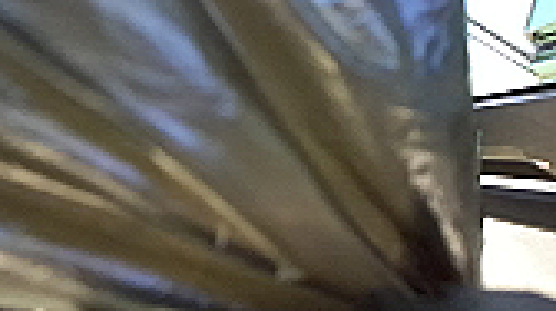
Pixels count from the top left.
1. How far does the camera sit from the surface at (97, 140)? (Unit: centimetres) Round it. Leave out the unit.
8
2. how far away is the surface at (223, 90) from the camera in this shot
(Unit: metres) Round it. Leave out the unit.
0.08
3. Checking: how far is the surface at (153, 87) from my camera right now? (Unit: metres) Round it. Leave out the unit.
0.08
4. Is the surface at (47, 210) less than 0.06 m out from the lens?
Nope.
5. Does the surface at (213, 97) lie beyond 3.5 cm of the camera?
Yep.
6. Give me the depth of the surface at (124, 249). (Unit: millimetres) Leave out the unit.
91
